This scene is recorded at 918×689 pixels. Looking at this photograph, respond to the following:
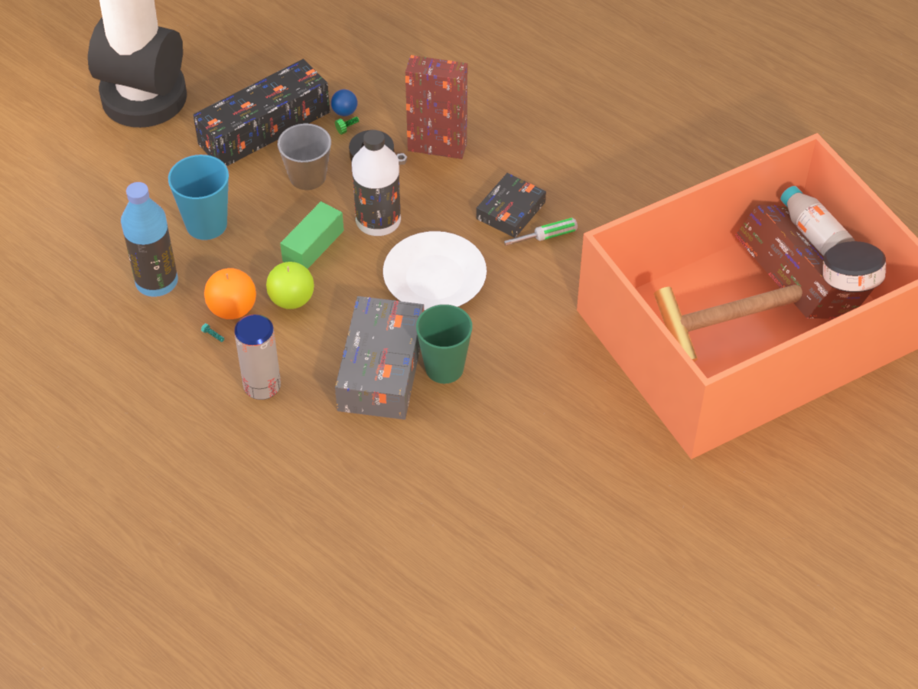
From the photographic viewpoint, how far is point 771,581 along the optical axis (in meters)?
2.24

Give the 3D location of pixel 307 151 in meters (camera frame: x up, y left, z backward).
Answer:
(0.300, 0.236, -2.671)

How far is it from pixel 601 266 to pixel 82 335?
0.76m

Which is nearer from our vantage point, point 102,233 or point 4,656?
point 4,656

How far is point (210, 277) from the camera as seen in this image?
97.45 inches

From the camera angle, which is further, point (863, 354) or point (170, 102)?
point (170, 102)

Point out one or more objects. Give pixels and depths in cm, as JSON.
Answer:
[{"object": "ball", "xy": [343, 102], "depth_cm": 272.2}, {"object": "can", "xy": [854, 266], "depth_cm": 236.5}]

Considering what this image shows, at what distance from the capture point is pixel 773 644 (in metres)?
2.18

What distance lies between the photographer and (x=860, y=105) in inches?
109.14

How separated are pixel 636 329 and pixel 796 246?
11.20 inches

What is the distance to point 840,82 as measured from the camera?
9.201 ft

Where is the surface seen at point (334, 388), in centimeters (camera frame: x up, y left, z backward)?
(-6.2, 17.6, -242.5)

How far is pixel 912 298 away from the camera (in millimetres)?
2340

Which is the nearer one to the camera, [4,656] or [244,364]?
[4,656]

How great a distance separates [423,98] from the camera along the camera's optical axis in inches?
102.67

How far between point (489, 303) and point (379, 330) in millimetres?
194

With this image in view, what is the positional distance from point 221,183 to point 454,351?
48.3 centimetres

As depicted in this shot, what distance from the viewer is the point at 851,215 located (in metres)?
2.48
